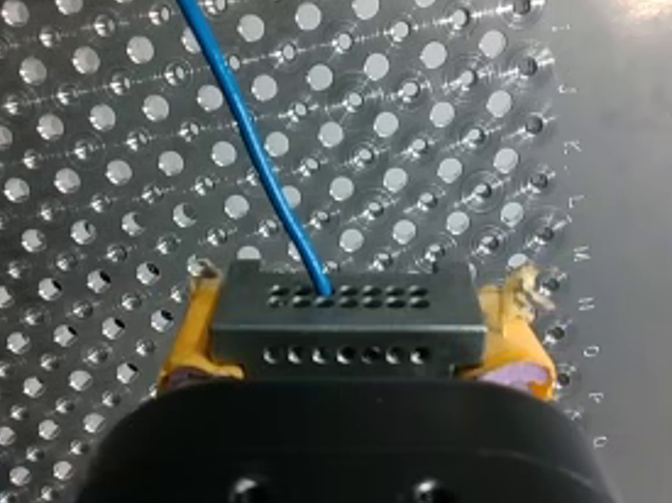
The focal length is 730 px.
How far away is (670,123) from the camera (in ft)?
0.921

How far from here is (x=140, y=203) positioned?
282 mm

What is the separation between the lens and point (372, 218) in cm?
29.8

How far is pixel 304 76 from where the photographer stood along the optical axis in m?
0.282

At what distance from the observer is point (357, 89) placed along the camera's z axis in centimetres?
28.4

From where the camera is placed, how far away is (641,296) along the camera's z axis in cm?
30.3

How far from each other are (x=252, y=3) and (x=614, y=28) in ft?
0.436

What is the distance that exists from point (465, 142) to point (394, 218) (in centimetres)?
4.1

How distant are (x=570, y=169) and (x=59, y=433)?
237 millimetres

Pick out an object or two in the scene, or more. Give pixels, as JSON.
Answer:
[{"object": "blue cable", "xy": [238, 118]}, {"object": "black connector", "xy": [340, 316]}]

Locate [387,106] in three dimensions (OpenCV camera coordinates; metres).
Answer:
(0.020, -0.056, 0.286)

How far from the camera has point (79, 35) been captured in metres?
0.267

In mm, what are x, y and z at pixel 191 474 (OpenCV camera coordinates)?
(-15, 23, 76)

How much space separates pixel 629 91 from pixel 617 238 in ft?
0.189

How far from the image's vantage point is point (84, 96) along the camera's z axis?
0.895 feet
